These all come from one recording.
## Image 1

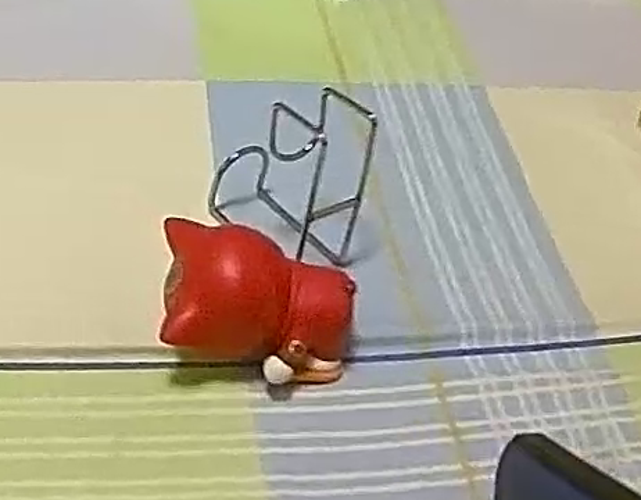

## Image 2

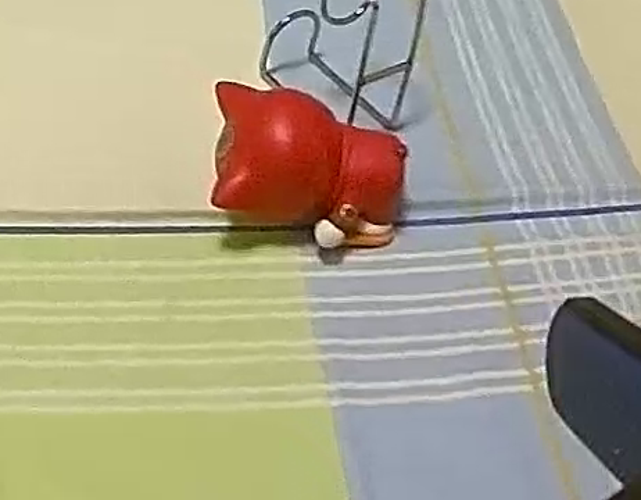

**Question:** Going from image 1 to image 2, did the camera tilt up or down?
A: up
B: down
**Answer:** B: down

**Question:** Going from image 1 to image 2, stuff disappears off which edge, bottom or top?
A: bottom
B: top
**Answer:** B: top

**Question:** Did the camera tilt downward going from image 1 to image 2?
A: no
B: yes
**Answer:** B: yes

